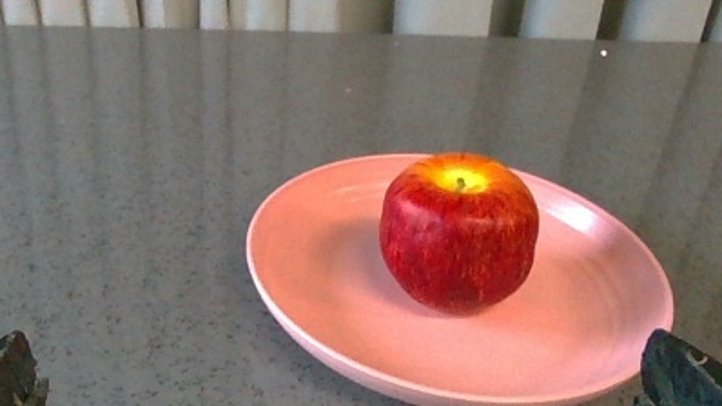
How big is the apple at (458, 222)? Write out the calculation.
True size ≈ 7.4 cm
Opposite edges: (458, 153), (458, 314)
Size in the image = 314 - 153 = 161 px
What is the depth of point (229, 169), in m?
0.470
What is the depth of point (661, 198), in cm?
44.8
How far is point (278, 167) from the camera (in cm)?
47.3
